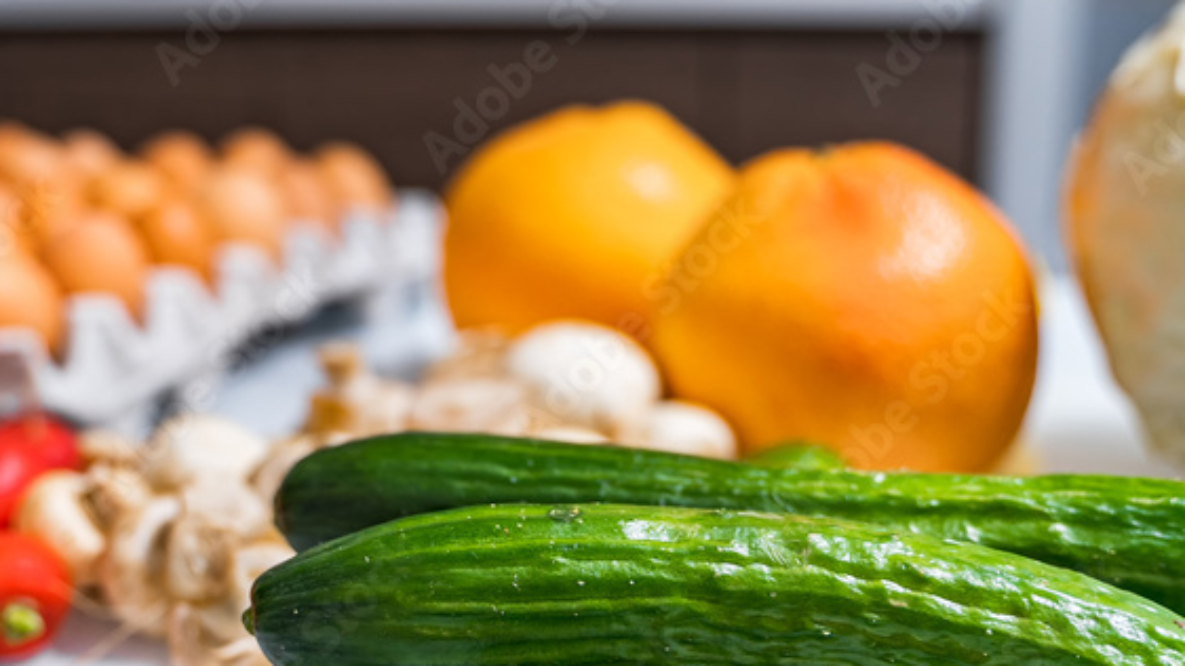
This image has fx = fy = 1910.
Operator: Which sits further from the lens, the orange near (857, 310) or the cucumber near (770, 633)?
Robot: orange
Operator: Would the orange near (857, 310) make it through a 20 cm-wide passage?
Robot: Yep
